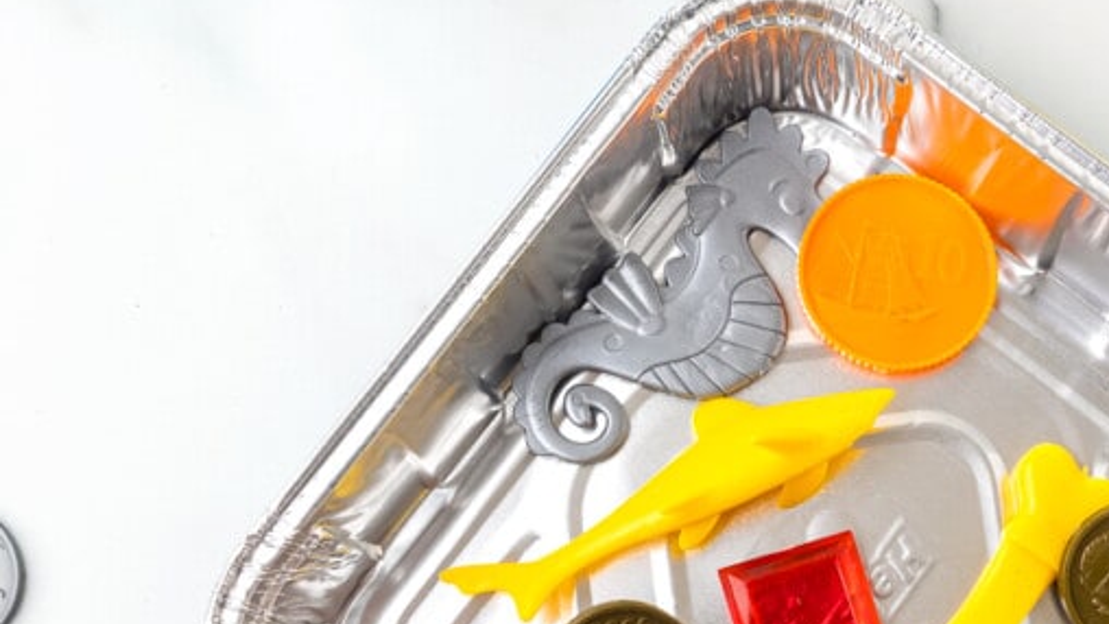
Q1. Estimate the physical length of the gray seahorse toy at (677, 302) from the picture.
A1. 3.9 in

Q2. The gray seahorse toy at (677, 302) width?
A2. 1.7 in

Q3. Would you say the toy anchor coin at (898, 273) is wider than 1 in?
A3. yes

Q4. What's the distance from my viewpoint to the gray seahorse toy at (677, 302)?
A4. 29.6 in

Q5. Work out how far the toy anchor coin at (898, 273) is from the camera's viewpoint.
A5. 29.5 in

